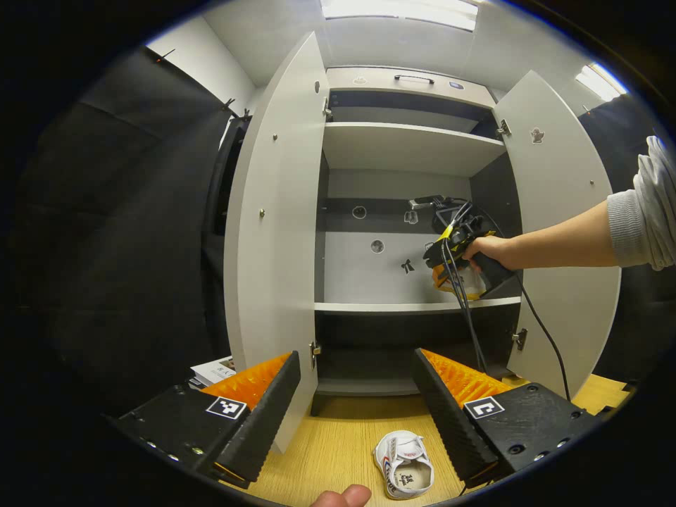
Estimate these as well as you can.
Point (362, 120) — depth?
0.597 meters
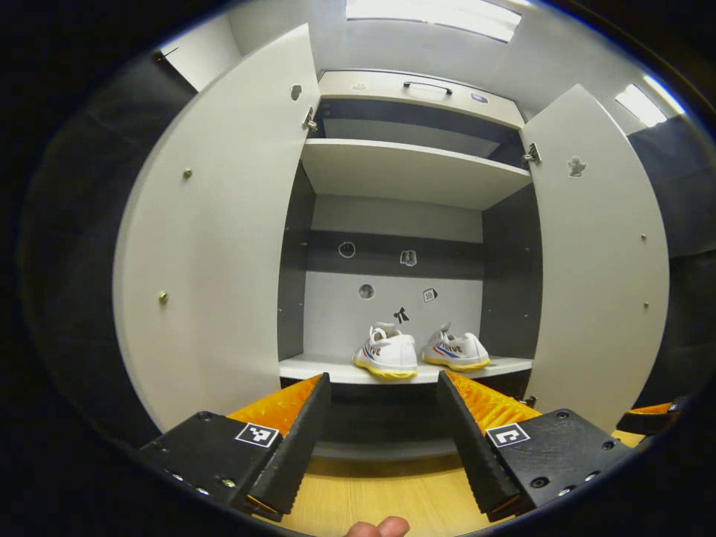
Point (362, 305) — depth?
0.591 meters
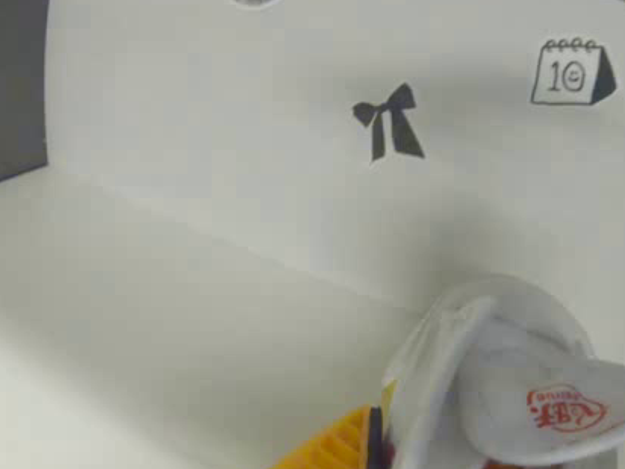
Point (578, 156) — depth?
0.194 meters
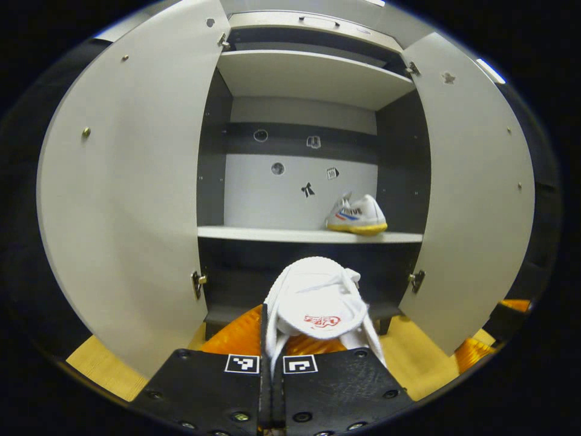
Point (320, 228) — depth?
0.599 meters
